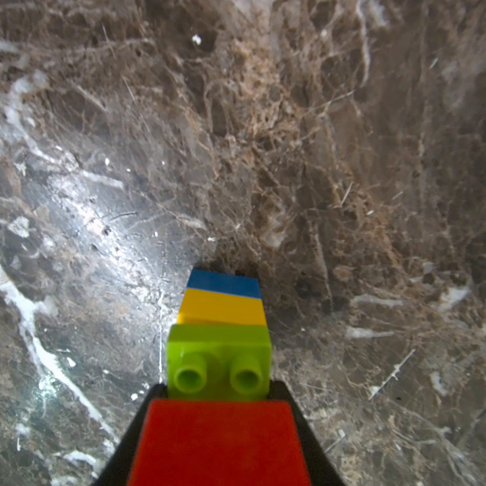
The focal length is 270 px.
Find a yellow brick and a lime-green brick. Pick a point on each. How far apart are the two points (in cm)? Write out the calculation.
Yellow brick: at (207, 308), depth ≈ 10.1 cm
Lime-green brick: at (218, 357), depth ≈ 8.2 cm
Gap across the image ≈ 1.0 cm
Depth gap = 10.1 - 8.2 = 1.9 cm
Total distance = sqrt(gap across the image^2 + depth gap^2) = sqrt(1.0^2 + 1.9^2) = 2.1 cm
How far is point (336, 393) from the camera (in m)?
0.146
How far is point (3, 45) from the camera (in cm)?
10.7
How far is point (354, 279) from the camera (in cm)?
12.8
